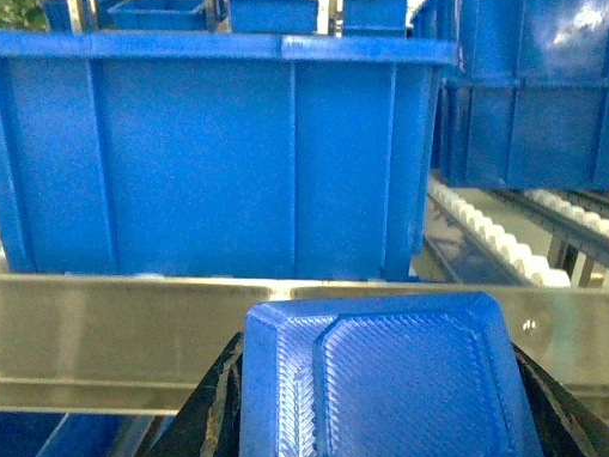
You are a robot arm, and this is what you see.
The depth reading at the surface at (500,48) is 71 cm.
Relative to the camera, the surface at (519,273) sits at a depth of 44 cm.
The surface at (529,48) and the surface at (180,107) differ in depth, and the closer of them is the surface at (180,107).
